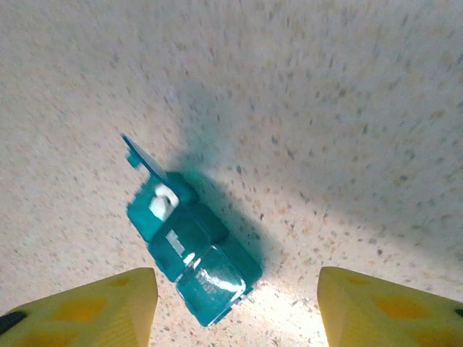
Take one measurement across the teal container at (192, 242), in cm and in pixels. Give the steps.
Actual size ≈ 4.1 cm
Edges: (147, 247), (200, 201)
Size in the image = √((200 - 147)² + (247 - 201)²) = 70 px
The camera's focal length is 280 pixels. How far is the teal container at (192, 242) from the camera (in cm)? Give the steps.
Distance = focal length × actual size / size in the image = 280 × 4.1 / 70 = 16.4 cm
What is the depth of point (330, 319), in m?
0.084
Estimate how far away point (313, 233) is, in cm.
14.3
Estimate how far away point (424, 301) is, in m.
0.066
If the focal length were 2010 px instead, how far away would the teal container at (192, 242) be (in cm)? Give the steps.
Distance = focal length × actual size / size in the image = 2010 × 4.1 / 70 = 117.7 cm
